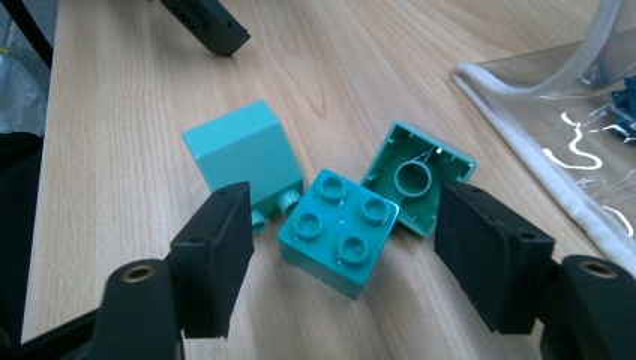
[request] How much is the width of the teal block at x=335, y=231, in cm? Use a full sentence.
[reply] The teal block at x=335, y=231 is roughly 3.0 centimeters across.
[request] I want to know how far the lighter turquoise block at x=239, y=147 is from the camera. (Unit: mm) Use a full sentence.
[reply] The lighter turquoise block at x=239, y=147 sits 110 millimeters from the camera.
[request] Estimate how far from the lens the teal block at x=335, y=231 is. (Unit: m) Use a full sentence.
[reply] From the lens, the teal block at x=335, y=231 is about 0.106 meters away.
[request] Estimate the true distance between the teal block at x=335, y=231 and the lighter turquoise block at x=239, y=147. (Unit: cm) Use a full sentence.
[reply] The 3D distance between the teal block at x=335, y=231 and the lighter turquoise block at x=239, y=147 comes to 4.3 centimeters.
